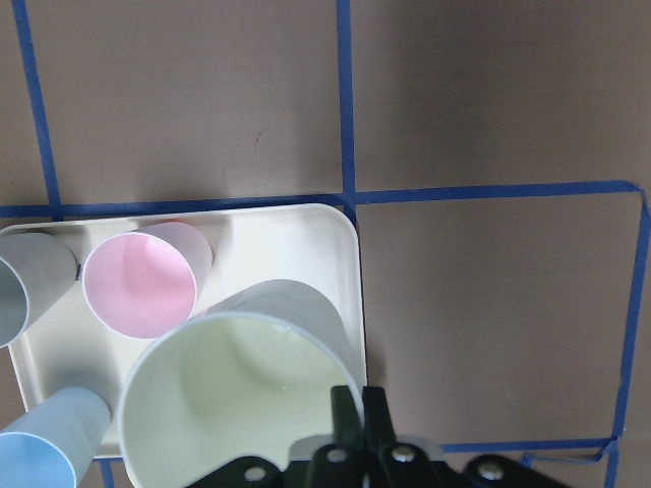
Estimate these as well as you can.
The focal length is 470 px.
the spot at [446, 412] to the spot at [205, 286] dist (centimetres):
24.3
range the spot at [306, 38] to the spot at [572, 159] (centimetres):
22.6
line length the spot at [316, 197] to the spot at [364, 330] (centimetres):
12.4
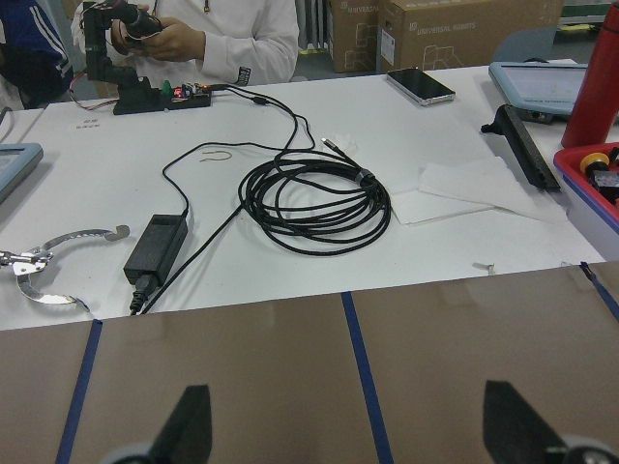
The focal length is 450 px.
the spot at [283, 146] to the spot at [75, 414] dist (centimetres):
55.2
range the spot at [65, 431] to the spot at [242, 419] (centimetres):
13.8
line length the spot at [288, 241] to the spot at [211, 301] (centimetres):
13.5
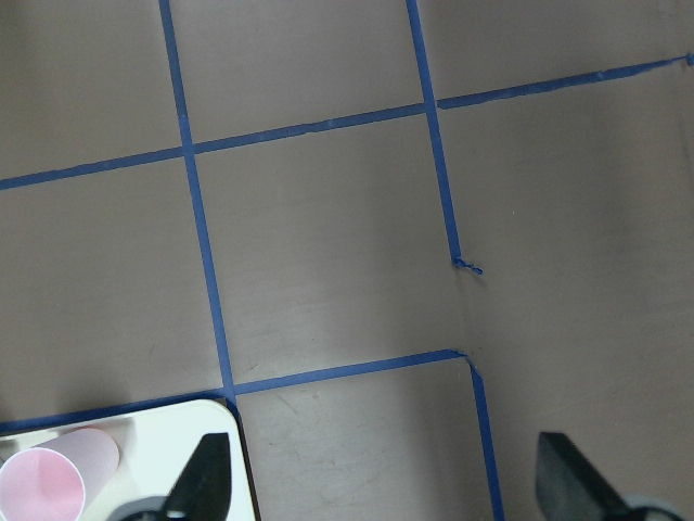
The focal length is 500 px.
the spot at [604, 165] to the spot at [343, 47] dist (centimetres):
27.8
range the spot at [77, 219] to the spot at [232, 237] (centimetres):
15.5
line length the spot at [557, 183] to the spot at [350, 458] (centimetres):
33.4
